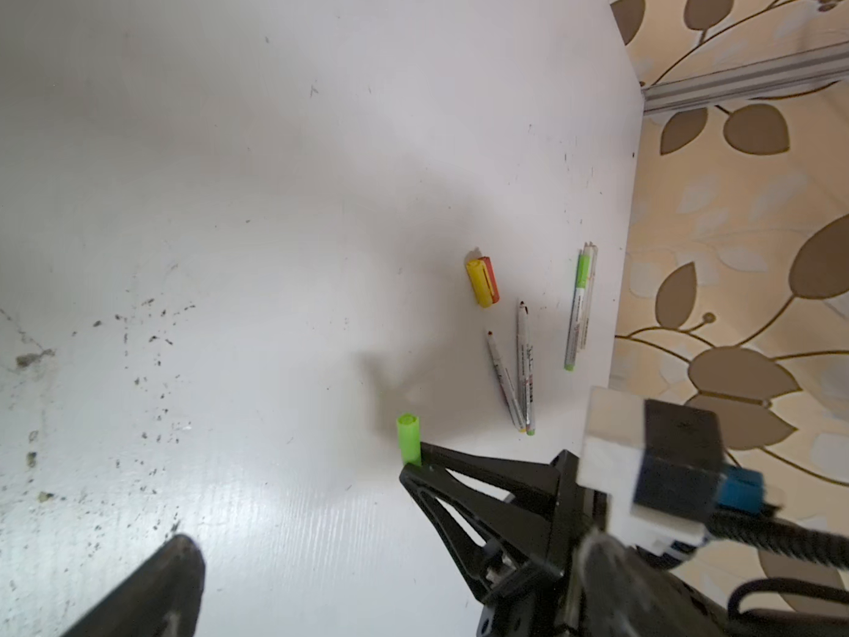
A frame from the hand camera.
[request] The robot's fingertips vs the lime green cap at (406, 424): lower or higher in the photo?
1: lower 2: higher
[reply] 1
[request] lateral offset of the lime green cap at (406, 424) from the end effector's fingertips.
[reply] 0.008 metres right
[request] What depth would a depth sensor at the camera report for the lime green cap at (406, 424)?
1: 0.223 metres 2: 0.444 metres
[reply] 1
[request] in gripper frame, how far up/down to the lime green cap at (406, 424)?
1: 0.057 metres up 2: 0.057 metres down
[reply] 2
